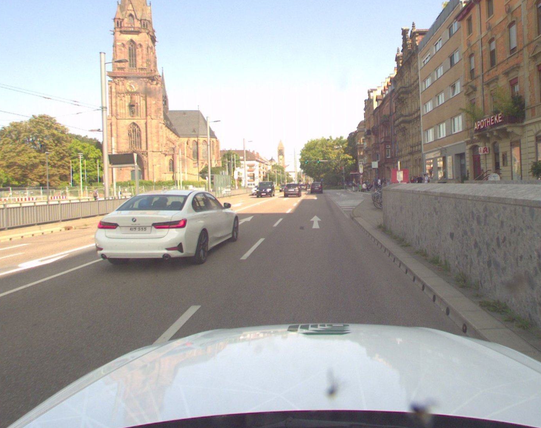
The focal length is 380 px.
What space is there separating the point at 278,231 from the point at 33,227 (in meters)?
10.1

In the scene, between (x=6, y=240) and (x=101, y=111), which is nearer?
(x=6, y=240)

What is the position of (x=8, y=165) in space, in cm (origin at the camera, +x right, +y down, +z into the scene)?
(-5364, -1042, 8493)

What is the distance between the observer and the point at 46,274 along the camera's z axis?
7513mm

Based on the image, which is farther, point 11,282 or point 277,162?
point 277,162

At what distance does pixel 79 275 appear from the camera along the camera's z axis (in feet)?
21.0

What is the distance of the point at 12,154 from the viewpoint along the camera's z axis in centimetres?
8550

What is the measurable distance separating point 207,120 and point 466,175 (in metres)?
26.4

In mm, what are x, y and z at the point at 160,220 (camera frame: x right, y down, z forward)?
(-1719, 75, 6349)

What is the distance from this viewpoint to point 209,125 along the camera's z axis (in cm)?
4098

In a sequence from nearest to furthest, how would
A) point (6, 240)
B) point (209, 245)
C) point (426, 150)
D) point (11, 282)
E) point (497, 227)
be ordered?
point (497, 227) < point (11, 282) < point (209, 245) < point (6, 240) < point (426, 150)

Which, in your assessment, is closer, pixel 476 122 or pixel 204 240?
pixel 204 240

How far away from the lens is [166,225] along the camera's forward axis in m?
6.47

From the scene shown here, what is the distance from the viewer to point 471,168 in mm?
29827

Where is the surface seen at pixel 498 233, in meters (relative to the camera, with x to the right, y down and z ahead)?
(2.59, 0.22, 4.02)

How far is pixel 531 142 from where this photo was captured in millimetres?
20846

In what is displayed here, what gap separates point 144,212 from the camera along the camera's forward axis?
6583mm

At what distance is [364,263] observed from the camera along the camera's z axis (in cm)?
723

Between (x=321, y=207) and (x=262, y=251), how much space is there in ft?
50.0

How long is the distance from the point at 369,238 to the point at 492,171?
2130cm

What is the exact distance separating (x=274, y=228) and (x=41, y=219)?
32.6 ft

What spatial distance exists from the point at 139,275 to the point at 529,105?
2385 cm

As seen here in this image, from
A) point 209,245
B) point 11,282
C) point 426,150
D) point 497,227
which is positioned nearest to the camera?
point 497,227
